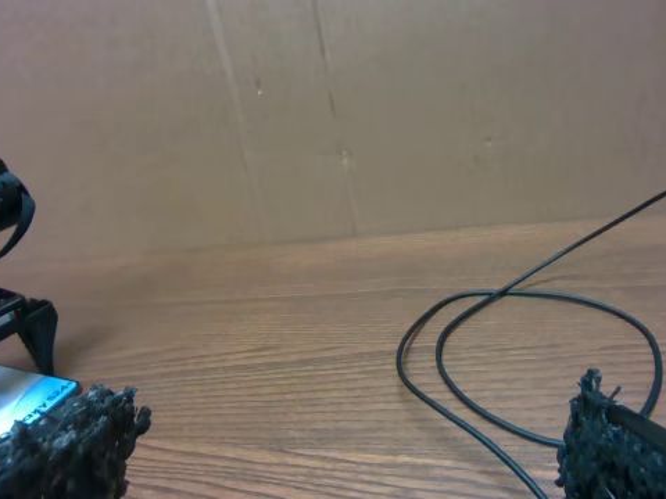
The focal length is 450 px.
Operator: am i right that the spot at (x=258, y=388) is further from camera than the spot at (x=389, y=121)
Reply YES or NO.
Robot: NO.
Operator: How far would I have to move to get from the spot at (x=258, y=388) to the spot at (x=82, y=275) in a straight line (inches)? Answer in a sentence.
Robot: The distance is about 19.4 in.
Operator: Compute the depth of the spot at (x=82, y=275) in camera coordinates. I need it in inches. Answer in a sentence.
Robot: I'd estimate 29.4 in.
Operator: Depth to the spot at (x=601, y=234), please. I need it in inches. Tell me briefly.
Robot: Depth: 20.3 in.
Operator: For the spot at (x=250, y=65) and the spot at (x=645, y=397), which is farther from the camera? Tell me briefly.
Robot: the spot at (x=250, y=65)
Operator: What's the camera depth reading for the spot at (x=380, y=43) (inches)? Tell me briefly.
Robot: Somewhere near 21.5 in.
